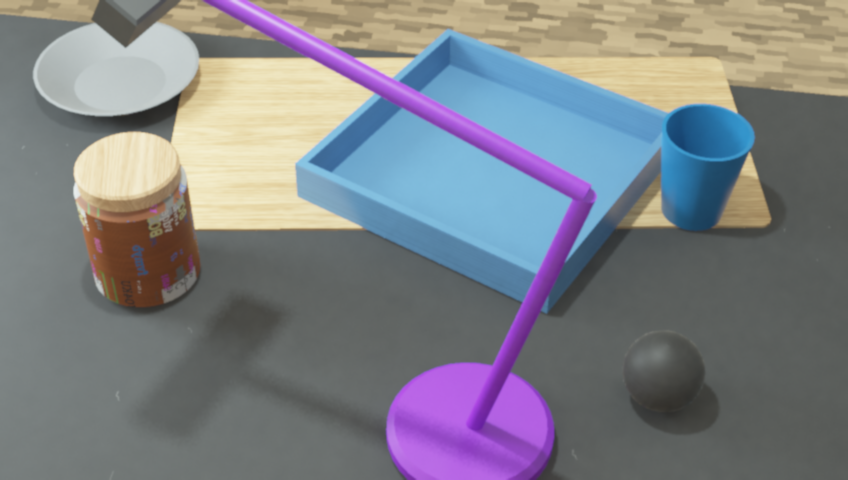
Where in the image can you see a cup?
(697, 178)

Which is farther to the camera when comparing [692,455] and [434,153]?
[434,153]

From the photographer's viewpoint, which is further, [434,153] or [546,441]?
[434,153]

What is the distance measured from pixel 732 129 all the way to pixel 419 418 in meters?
0.355

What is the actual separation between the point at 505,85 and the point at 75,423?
49.7 centimetres

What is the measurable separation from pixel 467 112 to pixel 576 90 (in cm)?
9.8

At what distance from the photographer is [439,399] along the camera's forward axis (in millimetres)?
877

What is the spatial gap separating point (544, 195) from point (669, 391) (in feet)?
0.808

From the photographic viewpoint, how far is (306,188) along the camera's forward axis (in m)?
1.036

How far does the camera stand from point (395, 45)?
8.587 ft

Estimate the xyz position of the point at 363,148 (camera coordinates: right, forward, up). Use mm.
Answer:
(-52, 1091, 79)

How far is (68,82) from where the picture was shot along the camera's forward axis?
1.153 meters

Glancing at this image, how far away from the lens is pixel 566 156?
1086 millimetres

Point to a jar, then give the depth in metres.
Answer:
(137,219), 0.895 metres

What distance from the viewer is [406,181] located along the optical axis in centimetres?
106.1

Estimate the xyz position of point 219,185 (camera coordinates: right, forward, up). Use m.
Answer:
(-0.171, 1.059, 0.045)

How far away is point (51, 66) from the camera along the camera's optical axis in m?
1.153

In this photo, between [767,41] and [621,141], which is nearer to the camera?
[621,141]

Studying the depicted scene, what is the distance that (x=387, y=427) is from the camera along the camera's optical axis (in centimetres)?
86.5
